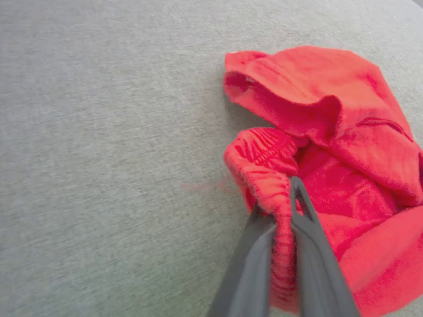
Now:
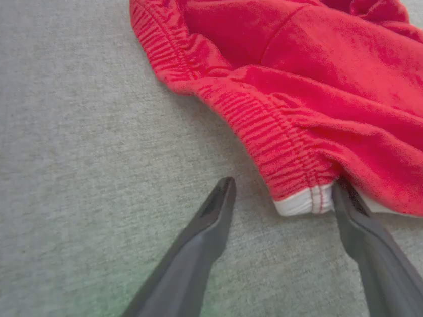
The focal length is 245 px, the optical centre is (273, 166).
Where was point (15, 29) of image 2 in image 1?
out of view
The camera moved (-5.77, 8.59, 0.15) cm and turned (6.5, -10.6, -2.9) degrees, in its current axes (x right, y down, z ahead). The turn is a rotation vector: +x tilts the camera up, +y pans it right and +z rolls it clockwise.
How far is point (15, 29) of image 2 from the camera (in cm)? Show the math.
Match in image 1: out of view, so can't triangulate
Estimated depth ≈ 13.0 cm
